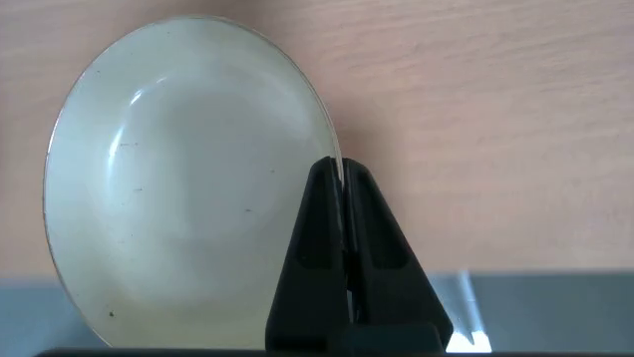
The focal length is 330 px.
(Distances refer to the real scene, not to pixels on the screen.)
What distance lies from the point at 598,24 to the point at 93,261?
28.7 cm

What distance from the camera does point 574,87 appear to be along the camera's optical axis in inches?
6.53

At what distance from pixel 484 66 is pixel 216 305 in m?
0.19

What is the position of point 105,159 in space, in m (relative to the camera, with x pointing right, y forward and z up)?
(-0.112, 0.170, 0.010)

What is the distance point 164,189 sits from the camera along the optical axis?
168 mm

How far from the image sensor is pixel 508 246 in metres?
0.16

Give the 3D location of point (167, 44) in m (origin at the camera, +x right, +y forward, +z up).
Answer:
(-0.070, 0.152, 0.063)

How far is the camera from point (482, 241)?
158 mm

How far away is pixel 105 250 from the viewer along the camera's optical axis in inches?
6.47

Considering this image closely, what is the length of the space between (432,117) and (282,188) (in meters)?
0.09

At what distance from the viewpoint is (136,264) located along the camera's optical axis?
165 millimetres

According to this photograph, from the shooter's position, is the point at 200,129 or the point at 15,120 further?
the point at 15,120

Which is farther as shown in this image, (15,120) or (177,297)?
(15,120)

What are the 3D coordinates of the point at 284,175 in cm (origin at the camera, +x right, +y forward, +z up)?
(-1.5, 15.2, 0.2)

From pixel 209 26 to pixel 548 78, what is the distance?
171 millimetres

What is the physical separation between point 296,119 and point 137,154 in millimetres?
90

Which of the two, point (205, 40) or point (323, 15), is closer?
point (205, 40)

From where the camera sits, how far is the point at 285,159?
152 mm

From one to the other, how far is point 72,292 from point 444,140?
7.75 inches

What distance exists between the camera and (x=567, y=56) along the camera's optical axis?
0.557ft

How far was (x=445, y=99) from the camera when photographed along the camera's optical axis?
176 millimetres
